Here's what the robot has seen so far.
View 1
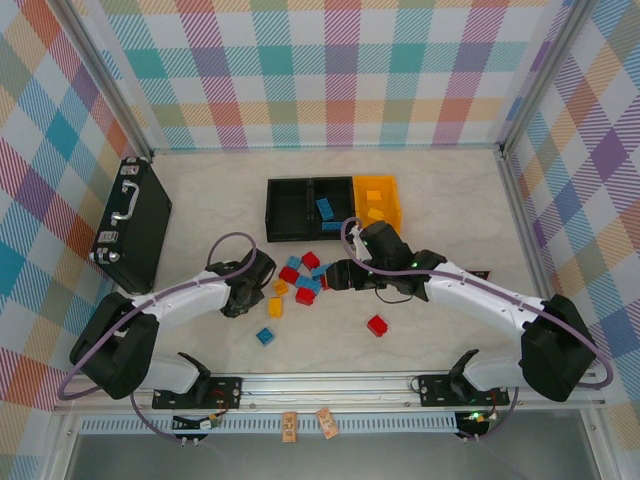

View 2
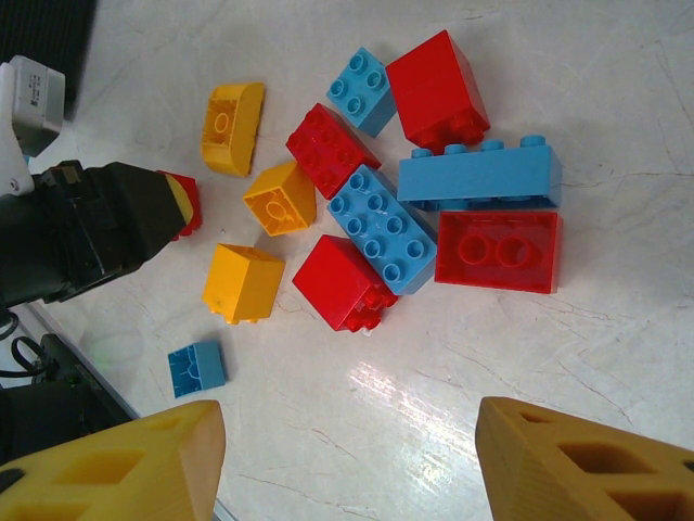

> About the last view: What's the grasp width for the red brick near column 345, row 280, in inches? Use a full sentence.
Side to side, the width of the red brick near column 345, row 280 is about 1.4 inches.
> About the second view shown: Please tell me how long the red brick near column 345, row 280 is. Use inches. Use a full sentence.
The physical length of the red brick near column 345, row 280 comes to roughly 2.0 inches.
